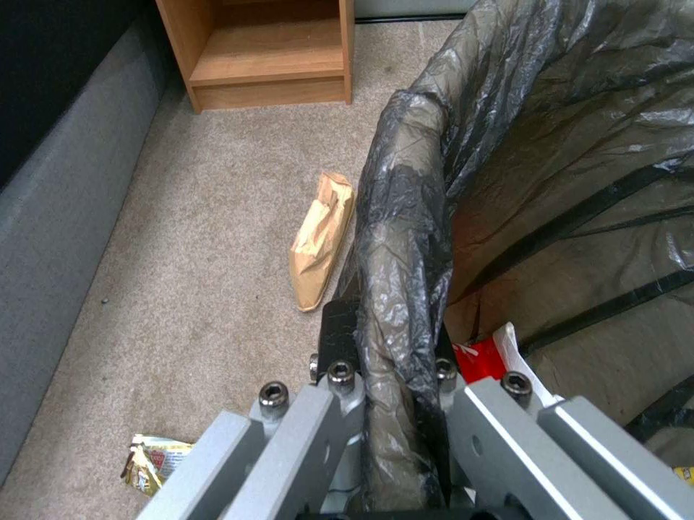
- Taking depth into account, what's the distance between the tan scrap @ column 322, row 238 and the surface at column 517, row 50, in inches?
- 15.4 in
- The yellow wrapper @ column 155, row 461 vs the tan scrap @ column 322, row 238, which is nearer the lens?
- the yellow wrapper
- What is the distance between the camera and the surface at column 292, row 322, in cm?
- 55.6 cm
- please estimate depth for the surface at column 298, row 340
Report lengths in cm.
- 54.1 cm
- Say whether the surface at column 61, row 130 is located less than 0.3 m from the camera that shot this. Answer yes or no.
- no
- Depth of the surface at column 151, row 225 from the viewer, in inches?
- 26.5 in
